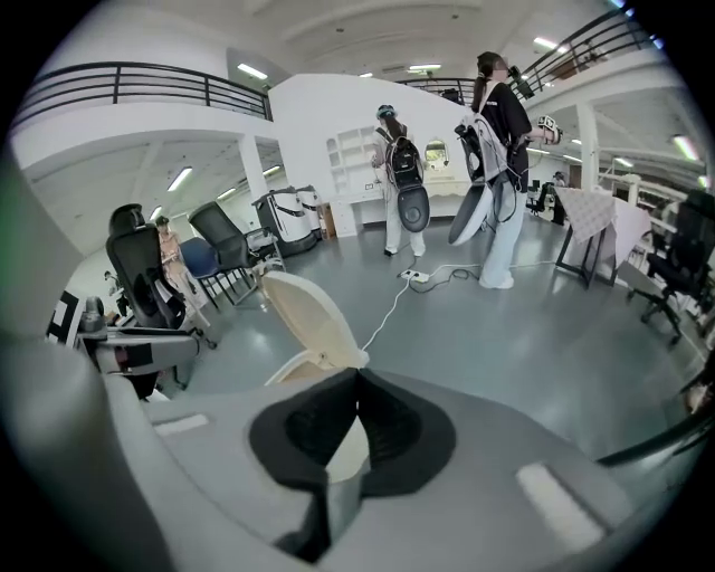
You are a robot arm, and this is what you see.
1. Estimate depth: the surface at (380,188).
Looks like 3.00 m.
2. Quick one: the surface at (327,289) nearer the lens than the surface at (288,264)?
yes
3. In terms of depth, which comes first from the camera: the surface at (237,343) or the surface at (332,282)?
I'd say the surface at (237,343).
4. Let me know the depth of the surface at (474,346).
Depth: 0.73 m.
